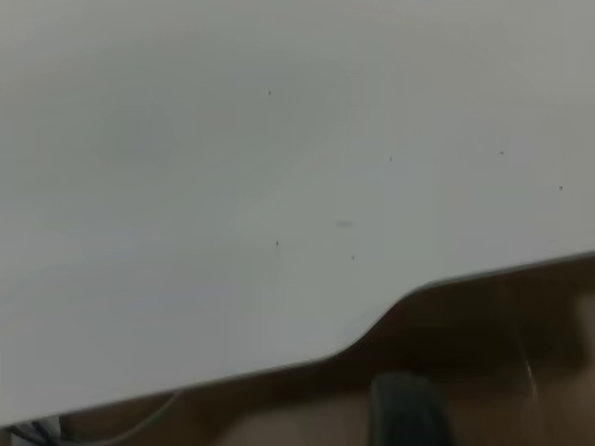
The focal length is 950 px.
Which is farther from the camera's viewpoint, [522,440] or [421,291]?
[522,440]

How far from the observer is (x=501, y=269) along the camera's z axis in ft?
1.525

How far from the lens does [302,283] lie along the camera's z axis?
0.454m

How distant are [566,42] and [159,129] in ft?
0.689

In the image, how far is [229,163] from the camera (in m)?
0.464

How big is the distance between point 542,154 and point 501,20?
7.3cm

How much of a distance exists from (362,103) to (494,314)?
2.825 feet

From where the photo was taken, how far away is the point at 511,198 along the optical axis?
0.472 meters

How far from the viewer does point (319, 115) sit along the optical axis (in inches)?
18.63

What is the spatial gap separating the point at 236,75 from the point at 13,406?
0.192 metres

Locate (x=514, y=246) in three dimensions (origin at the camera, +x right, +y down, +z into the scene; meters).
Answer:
(0.105, 0.011, 0.467)

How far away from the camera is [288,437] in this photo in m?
1.229

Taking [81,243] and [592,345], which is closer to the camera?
[81,243]

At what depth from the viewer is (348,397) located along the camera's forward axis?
1.249m

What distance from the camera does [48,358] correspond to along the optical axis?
0.436 m

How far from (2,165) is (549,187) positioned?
0.266 metres

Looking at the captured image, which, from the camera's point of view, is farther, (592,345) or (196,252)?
(592,345)

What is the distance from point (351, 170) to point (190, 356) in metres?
0.120

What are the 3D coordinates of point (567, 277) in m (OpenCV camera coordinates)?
(0.361, 0.073, 1.306)

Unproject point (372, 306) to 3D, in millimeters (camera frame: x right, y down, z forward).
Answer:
(35, 40, 454)

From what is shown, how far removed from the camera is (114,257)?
44.9 centimetres
